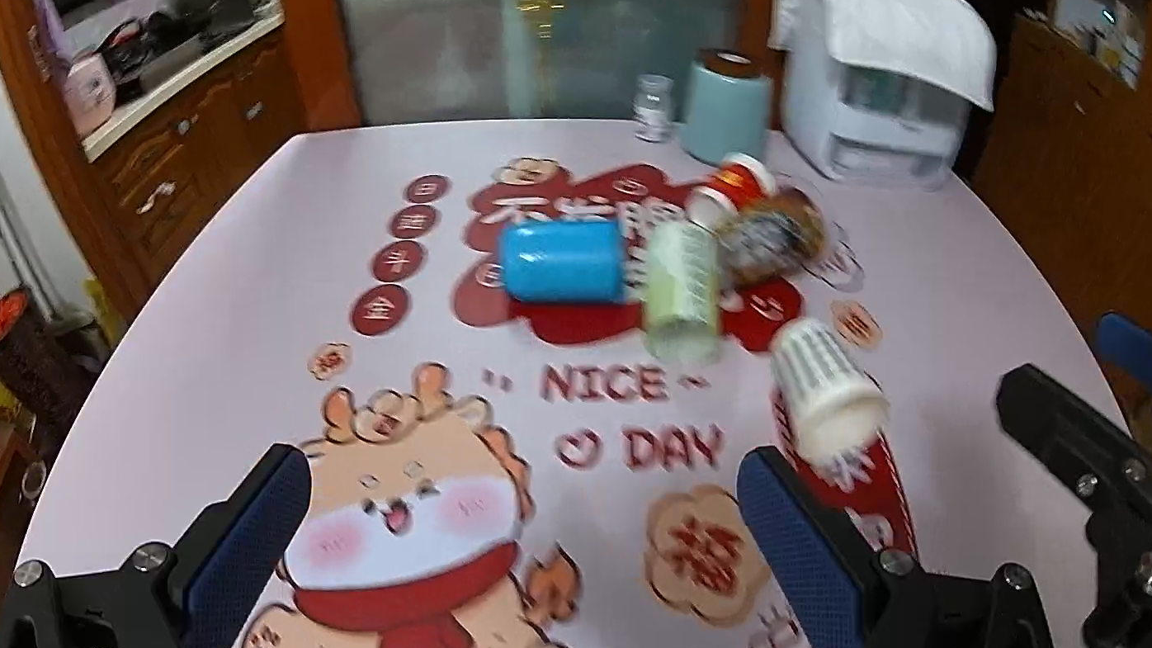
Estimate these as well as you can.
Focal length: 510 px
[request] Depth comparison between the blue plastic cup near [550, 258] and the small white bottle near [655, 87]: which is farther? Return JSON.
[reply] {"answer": "small white bottle"}
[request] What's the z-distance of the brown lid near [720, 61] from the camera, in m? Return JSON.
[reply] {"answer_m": 0.532}
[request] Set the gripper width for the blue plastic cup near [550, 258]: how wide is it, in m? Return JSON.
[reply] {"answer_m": 0.068}
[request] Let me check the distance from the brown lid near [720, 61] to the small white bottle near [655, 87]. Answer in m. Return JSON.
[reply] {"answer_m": 0.098}
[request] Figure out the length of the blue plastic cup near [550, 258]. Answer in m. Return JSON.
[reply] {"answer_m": 0.100}
